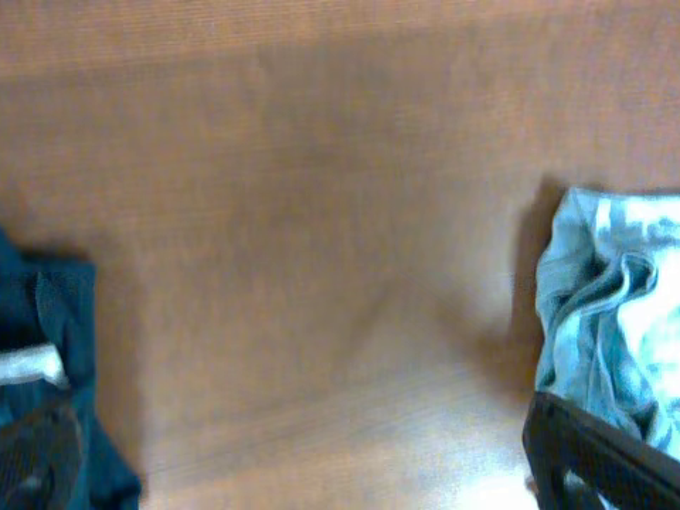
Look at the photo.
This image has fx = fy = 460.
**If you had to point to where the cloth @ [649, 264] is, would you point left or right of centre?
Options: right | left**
right

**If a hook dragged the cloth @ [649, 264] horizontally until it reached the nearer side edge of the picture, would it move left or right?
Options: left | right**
right

